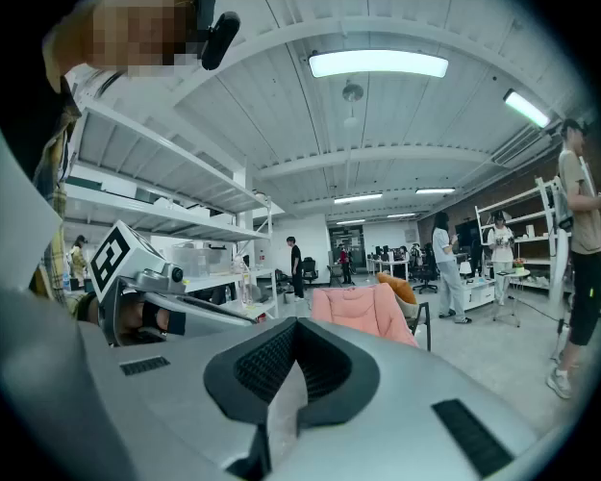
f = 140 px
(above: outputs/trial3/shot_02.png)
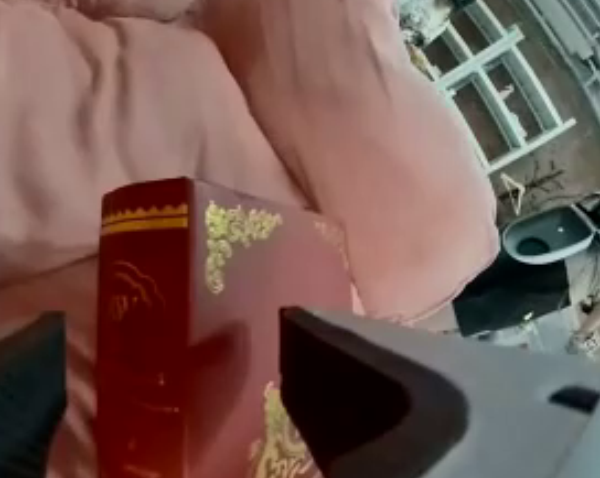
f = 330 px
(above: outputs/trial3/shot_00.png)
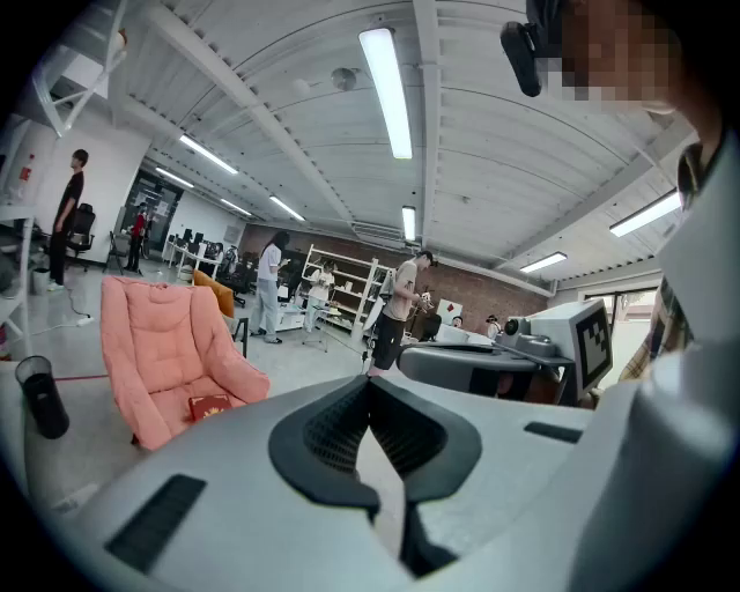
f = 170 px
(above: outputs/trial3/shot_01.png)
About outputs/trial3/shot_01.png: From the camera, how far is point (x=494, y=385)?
Estimated at 0.10 metres.
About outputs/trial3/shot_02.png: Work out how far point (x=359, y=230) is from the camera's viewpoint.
About 5.07 metres from the camera.
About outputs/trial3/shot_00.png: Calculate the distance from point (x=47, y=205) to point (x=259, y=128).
Somewhere around 0.19 metres.
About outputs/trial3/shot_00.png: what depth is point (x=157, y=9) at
About 0.24 metres from the camera.
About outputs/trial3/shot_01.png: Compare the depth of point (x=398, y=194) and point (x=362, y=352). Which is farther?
Point (x=362, y=352), it's more distant.
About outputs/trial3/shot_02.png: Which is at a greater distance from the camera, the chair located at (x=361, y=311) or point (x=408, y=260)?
Point (x=408, y=260) lies farther out.
